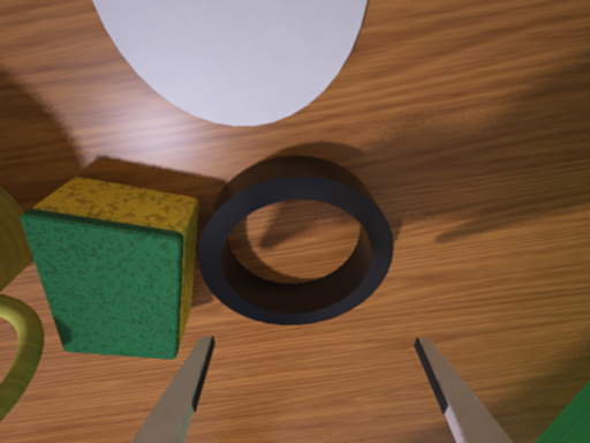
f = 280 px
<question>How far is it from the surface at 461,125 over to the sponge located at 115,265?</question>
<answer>16.8 cm.</answer>
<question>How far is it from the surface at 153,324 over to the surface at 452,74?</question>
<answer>18.2 cm.</answer>
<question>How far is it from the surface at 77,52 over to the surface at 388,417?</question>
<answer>39.0 cm.</answer>
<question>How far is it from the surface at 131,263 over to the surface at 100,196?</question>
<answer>3.4 cm.</answer>
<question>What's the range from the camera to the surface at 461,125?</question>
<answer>13.2 cm.</answer>
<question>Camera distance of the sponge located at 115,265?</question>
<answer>12.0 cm.</answer>
